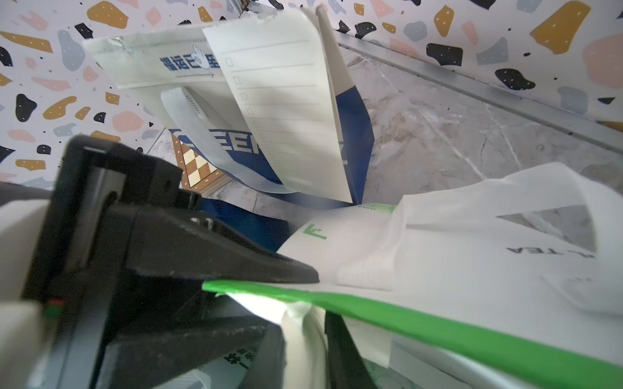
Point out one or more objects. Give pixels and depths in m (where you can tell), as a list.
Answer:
- whole takeout receipt (280, 101): 0.135 m
- green-and-white bag (353, 242)
- blue-and-white bag (358, 135)

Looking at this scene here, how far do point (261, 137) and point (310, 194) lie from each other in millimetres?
68

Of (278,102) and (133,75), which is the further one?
(133,75)

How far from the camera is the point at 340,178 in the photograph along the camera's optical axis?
16.4 centimetres

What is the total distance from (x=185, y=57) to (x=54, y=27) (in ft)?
1.630

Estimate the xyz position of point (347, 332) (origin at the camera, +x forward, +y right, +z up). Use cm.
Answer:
(7.6, 1.4, -4.5)

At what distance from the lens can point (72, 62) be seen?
43.4 centimetres

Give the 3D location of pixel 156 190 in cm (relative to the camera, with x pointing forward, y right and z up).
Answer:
(10.8, -7.5, 0.1)

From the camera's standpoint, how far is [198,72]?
6.01 inches

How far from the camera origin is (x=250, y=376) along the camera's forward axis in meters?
0.061

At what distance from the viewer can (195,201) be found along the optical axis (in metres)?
0.136

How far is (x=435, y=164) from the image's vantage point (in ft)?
1.017

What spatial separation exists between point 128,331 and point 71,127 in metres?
0.637

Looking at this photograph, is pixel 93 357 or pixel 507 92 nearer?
pixel 93 357

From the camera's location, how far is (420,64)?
1.211ft

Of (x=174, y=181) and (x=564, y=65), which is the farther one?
(x=564, y=65)

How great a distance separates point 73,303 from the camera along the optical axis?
0.070m

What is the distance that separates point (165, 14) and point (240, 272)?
648 millimetres
